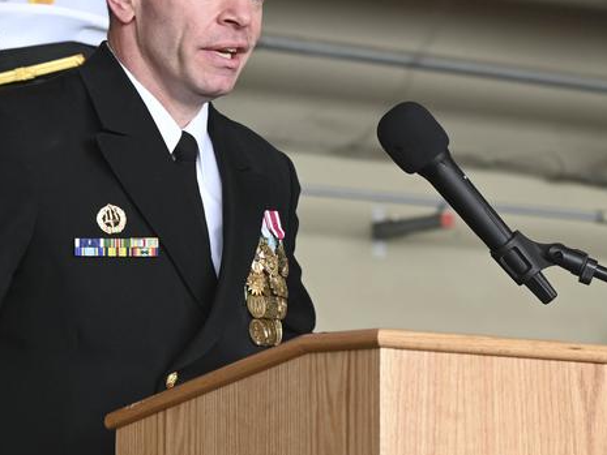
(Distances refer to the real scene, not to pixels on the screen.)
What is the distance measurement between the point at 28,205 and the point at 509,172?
26.8 feet

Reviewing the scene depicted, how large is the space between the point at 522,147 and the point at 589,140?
348 mm

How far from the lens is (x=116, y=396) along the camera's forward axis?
3437 mm

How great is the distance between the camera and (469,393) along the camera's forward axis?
2384 mm

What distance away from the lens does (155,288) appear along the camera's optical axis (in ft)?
11.6

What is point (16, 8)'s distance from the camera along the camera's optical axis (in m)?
5.13

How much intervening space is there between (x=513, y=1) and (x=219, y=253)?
8.09 meters

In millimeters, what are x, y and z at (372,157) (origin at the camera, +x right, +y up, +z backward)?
(234, 239, -11114)

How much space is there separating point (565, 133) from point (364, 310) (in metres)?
1.30

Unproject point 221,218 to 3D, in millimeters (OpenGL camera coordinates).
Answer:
(-95, 11, -3786)

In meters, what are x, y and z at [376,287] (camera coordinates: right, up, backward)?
(0.24, -0.20, -10.99)

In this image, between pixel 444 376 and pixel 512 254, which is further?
pixel 512 254

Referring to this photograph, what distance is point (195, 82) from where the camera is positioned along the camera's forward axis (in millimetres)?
3694

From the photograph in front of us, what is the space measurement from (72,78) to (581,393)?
1449mm

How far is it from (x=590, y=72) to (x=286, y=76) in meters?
1.48

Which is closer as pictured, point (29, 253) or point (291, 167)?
point (29, 253)

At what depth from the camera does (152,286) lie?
11.6ft

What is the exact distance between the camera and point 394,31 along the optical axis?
37.1ft

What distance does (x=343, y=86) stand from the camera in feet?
36.2

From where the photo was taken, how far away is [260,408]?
2.63 metres

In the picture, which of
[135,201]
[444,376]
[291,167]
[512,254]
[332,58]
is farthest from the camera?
[332,58]

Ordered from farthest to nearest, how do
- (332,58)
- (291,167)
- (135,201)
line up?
(332,58) → (291,167) → (135,201)

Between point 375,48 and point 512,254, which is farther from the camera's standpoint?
point 375,48
